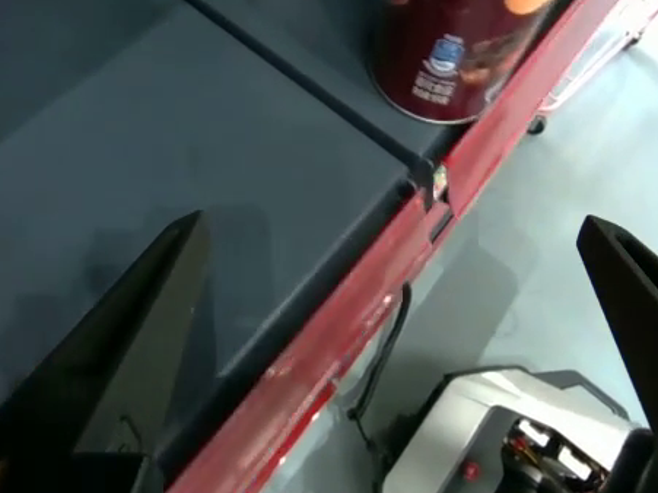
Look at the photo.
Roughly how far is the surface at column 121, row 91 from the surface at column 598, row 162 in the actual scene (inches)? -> 56.0 inches.
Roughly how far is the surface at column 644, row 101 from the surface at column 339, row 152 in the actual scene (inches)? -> 62.6 inches.
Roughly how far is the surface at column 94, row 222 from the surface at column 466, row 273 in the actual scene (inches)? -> 42.7 inches.
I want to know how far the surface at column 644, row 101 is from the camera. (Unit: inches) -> 55.9 inches.
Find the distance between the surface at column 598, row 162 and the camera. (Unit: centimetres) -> 133.8 centimetres.
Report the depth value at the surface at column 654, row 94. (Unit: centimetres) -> 143.0 centimetres.
